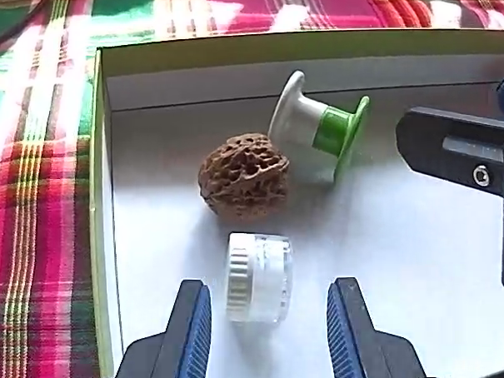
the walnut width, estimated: 30mm
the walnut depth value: 166mm
